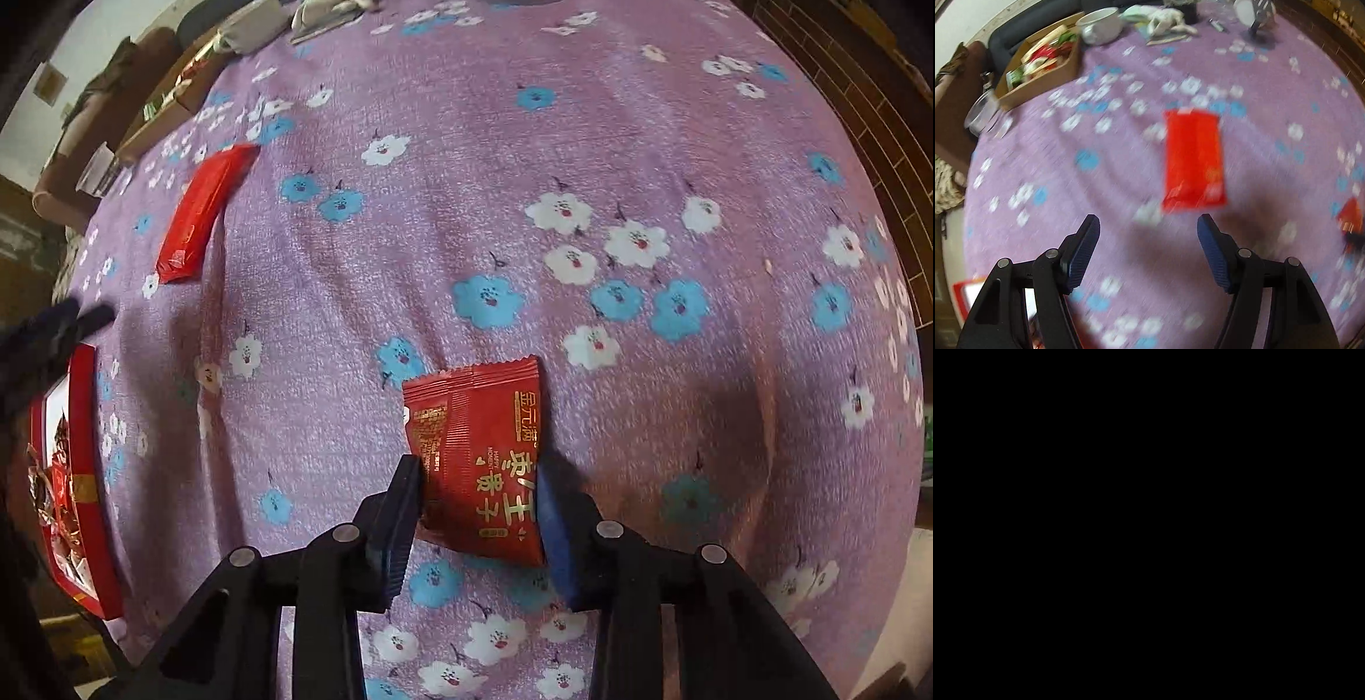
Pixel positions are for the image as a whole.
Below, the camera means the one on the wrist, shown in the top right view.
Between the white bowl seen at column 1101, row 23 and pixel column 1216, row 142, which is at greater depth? The white bowl seen at column 1101, row 23
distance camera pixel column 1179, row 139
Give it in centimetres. About 18.1 centimetres
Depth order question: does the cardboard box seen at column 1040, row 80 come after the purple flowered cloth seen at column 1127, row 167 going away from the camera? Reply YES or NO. YES
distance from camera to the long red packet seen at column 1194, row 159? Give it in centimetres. About 17.2 centimetres
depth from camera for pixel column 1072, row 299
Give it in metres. About 0.148 metres
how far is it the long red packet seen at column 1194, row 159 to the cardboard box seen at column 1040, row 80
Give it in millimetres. About 282 millimetres
